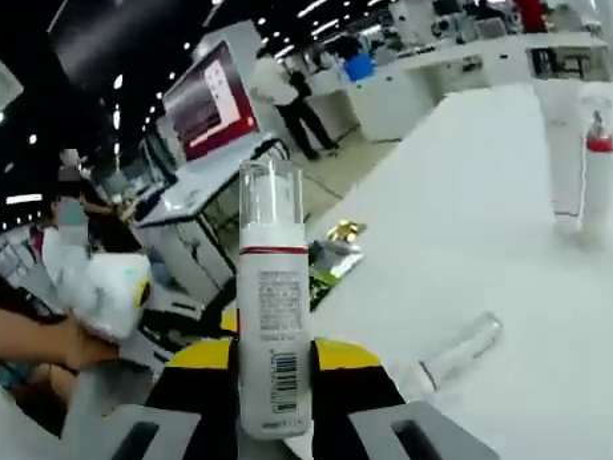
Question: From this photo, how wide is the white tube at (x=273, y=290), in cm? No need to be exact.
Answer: 3

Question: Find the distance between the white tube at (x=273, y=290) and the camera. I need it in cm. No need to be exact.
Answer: 10

